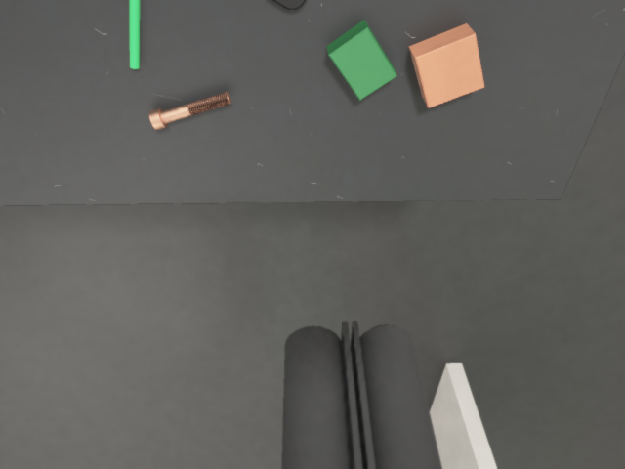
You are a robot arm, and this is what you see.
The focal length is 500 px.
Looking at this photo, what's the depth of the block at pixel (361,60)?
36.5 cm

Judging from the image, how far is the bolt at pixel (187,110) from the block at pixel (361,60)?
13.9 cm

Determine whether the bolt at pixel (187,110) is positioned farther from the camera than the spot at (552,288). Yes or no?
no

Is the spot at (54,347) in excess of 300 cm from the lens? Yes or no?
no

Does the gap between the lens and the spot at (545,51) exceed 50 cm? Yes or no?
no

